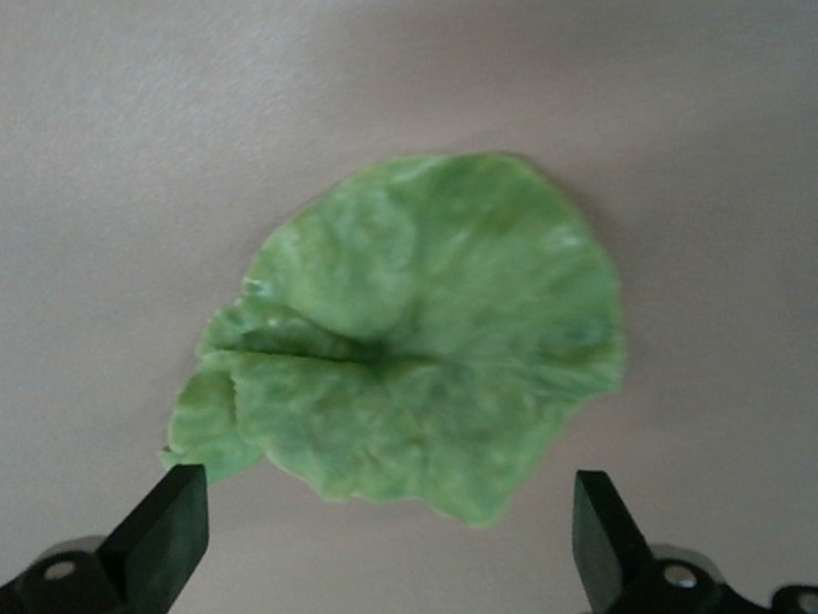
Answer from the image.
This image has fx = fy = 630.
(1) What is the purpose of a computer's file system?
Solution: It organises how data is stored on and retrieved from a storage device.
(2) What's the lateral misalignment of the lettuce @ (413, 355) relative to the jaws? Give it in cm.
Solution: Right by 0.5 cm
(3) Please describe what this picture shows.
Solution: A crinkled green leaf resembling lettuce lies on a plain greyish surface, with two dark gripper fingers visible at the bottom edge.
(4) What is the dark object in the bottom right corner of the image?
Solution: It is one of the gripper's fingers.
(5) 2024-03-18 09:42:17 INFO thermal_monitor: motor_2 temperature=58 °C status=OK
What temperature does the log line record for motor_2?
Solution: 58 °C
